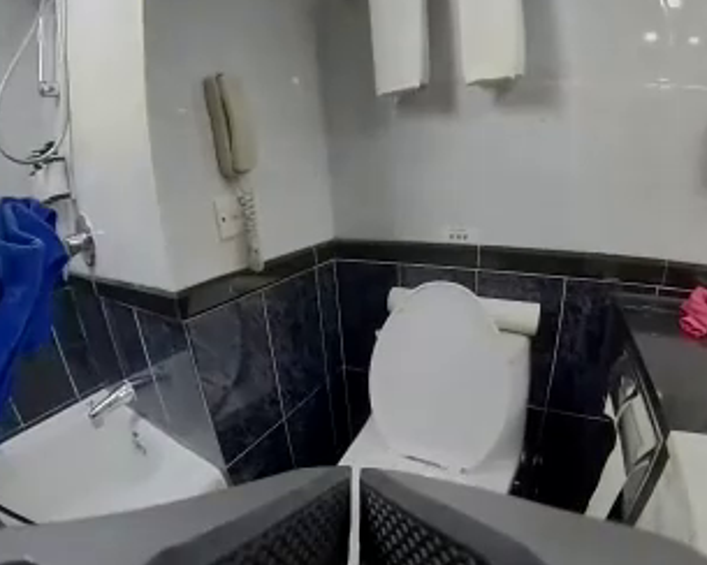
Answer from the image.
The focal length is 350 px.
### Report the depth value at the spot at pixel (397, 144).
~36.2 inches.

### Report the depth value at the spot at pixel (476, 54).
~26.4 inches.

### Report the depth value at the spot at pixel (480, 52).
~26.2 inches.

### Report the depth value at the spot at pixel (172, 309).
~26.2 inches.

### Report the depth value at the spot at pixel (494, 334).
~28.2 inches.

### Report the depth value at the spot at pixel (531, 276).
~32.9 inches.

